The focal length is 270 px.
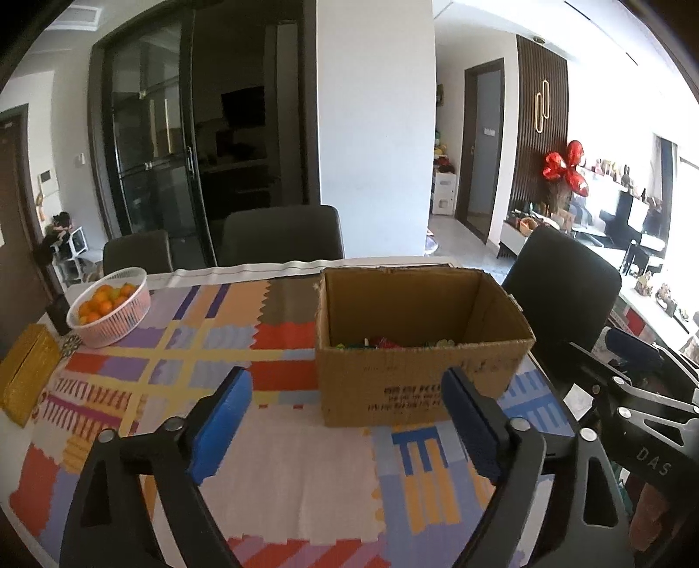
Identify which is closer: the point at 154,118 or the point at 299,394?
the point at 299,394

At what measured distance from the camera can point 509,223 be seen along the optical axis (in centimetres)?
207.2

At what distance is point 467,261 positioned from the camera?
2.323 metres

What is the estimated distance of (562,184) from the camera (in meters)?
1.749

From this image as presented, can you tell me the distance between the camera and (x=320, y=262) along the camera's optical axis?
68.9 cm

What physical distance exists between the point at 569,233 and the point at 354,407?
2.834 m

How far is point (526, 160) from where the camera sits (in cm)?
181.5

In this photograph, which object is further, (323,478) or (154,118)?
(154,118)

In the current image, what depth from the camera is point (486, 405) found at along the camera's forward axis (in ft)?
0.262

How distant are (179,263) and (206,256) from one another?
0.923ft

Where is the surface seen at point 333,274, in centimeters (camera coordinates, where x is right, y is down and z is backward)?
(-1.6, -3.0, -34.6)

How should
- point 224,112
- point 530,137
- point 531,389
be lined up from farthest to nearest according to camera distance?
point 224,112, point 530,137, point 531,389

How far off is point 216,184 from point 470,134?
10.843 ft

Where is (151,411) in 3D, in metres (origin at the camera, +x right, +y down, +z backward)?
(-0.302, 0.177, -0.308)

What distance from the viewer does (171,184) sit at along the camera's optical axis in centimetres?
130.0

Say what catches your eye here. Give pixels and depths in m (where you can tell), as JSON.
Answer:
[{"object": "yellow box", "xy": [26, 374]}, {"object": "cardboard box", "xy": [415, 345]}, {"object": "patterned cloth", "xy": [184, 345], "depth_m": 0.432}]

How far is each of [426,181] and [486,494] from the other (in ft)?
4.590

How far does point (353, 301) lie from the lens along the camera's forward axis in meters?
0.370
